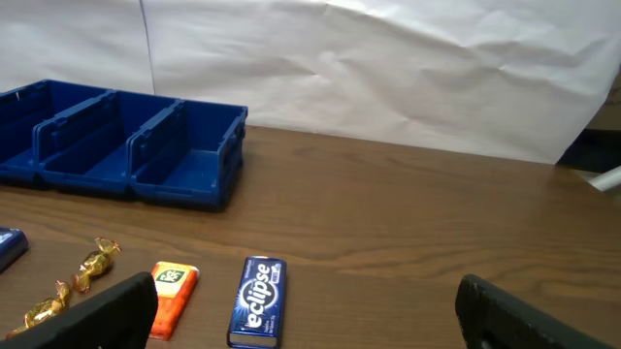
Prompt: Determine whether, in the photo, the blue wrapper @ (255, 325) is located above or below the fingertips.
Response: below

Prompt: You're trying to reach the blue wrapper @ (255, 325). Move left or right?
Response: left

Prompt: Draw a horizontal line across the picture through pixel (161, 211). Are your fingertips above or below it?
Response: below

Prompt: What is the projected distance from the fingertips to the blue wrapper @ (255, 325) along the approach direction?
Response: approximately 81 mm

